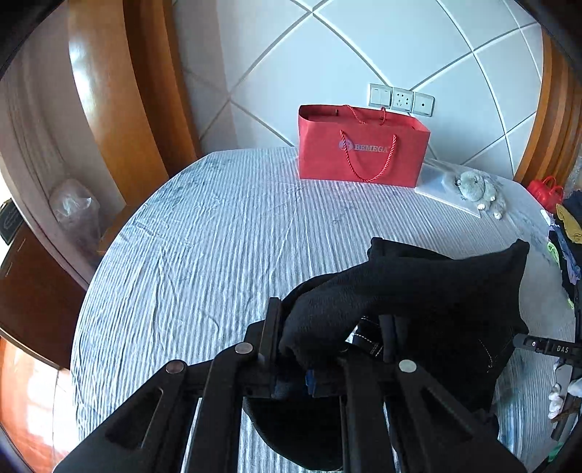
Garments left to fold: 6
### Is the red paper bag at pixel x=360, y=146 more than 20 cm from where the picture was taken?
Yes

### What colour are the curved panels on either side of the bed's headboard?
Brown

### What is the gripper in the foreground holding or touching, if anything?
A piece of black fabric

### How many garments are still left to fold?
There are 6 garments left to fold.

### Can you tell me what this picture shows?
A gripper is over a bed with a pale striped sheet, with dark clothing in front, a bag with rope handles and a soft toy near the padded headboard, and another robot arm at the right edge.

